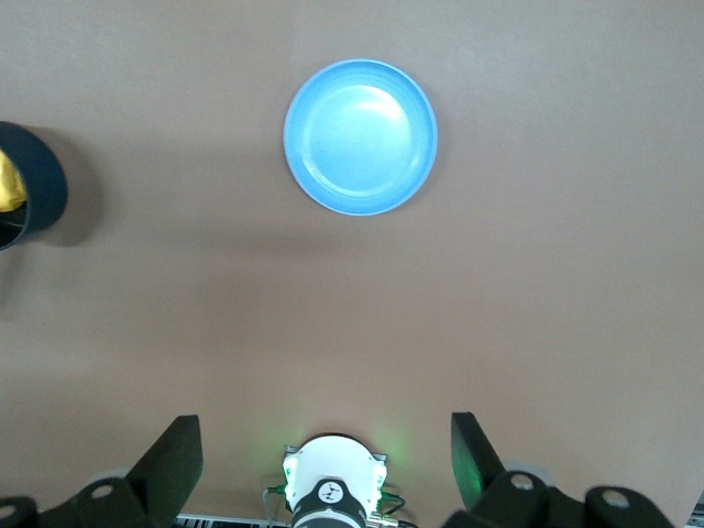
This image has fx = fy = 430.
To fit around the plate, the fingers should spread 0.199 metres.
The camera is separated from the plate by 0.561 metres.
